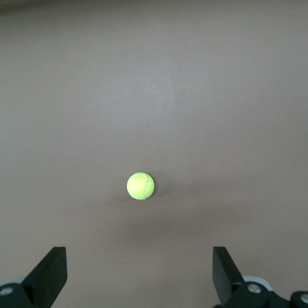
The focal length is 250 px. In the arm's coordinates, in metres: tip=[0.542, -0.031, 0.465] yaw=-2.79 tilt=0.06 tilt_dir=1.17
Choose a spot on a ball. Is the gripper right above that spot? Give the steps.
Ball: at (140, 186)
Where the gripper would land: (159, 157)
Offset right in the image ≈ -0.044 m
Offset up in the image ≈ -0.061 m
Image right, in the arm's axes = (cos(yaw), sin(yaw)) = (cos(-2.79), sin(-2.79)) = (-0.939, -0.344)
Image up, in the arm's axes = (-sin(yaw), cos(yaw)) = (0.344, -0.939)
Move = offset right × image right + offset up × image up = -0.044 × (-0.939, -0.344) + (-0.061) × (0.344, -0.939) = (0.020, 0.072) m
Goal = tip + move = (0.542, -0.031) + (0.020, 0.072) = (0.562, 0.041) m
Distance to move = √(0.020² + 0.072²) = 0.075 m
Lined up (within 0.02 m)? 0.075 ≥ 0.02, so no
